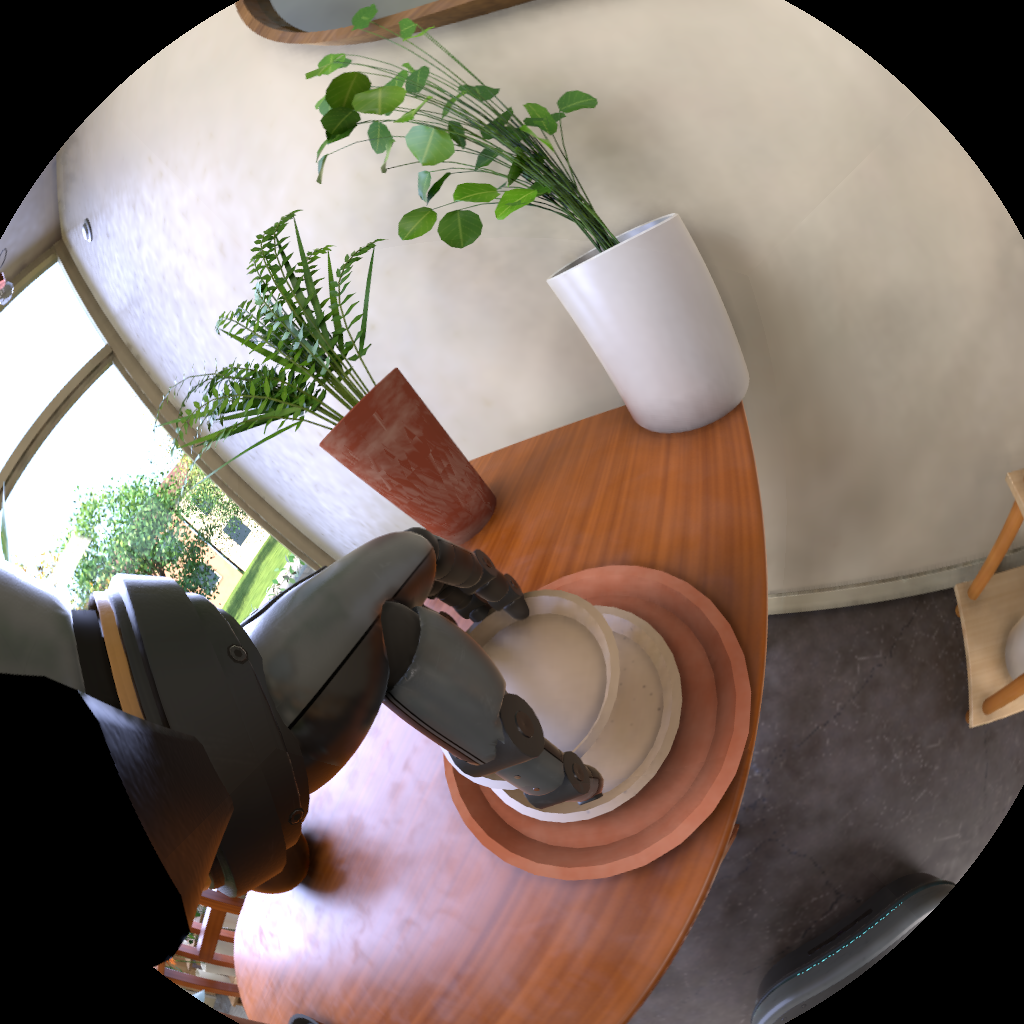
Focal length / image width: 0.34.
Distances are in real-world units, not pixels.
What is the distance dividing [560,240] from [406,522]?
0.923 metres

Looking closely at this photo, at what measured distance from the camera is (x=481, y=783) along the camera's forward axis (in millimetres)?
123

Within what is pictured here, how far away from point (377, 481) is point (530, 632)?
0.261 m

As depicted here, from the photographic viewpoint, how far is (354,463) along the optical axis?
0.349m

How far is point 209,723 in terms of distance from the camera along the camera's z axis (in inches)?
1.08

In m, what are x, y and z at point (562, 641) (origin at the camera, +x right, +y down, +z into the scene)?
(0.026, 0.066, 0.169)

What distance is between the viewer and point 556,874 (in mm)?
111

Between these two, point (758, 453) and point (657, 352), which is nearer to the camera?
point (657, 352)

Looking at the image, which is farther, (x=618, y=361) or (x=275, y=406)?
(x=275, y=406)

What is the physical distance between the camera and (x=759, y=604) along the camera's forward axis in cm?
16.8

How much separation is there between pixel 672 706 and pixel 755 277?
434 mm

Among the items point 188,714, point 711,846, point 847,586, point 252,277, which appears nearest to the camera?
point 188,714

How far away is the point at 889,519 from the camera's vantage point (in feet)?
1.241

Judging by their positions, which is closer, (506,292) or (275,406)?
(275,406)

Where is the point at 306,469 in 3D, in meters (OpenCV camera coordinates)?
(-0.724, -0.150, 1.080)

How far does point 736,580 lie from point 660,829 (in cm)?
15.3

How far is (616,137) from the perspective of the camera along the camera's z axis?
202mm

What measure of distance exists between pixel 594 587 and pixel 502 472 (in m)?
0.288

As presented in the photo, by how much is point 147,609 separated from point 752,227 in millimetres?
490

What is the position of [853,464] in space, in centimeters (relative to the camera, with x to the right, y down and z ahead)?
(54.2, -7.5, 36.2)

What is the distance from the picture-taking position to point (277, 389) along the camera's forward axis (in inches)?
13.48

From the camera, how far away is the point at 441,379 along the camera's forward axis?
57.6cm

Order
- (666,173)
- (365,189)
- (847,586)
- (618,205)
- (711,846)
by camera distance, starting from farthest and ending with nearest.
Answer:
(847,586) → (365,189) → (618,205) → (666,173) → (711,846)
